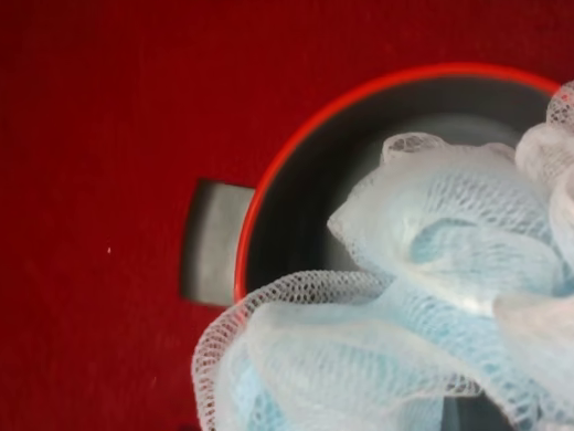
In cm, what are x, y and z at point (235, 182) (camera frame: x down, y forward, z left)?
(-1.4, 28.5, 2.2)

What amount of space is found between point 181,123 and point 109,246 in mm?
62

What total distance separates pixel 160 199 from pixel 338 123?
10.8 cm

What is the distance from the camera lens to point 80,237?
0.968 ft

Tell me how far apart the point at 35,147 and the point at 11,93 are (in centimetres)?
2.7

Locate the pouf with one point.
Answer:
[439, 312]

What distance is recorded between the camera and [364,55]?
27.9cm

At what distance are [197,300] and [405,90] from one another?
0.314ft

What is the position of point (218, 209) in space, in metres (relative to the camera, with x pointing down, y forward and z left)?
(-0.002, 0.223, 0.023)

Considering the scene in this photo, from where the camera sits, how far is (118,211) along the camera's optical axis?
293mm

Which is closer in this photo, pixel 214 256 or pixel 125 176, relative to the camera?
pixel 214 256

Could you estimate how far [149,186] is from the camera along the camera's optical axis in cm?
29.1

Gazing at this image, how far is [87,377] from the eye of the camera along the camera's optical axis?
29.2 cm

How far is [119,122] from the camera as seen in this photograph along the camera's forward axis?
0.29 meters

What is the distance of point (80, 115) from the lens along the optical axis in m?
0.30

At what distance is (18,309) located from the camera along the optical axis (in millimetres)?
298

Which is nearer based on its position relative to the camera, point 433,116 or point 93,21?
point 433,116

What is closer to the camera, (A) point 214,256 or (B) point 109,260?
(A) point 214,256
